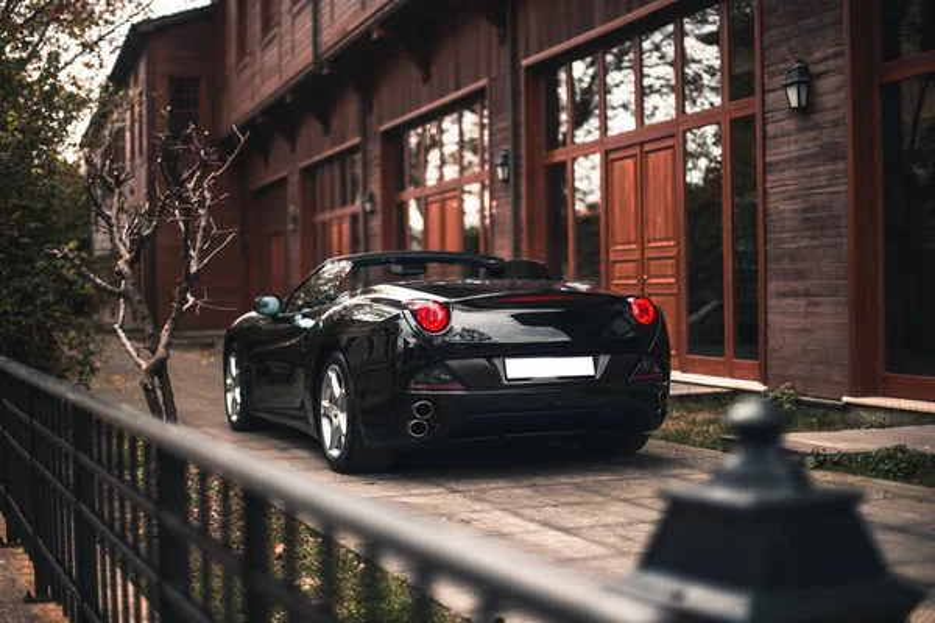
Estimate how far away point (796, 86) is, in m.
9.914
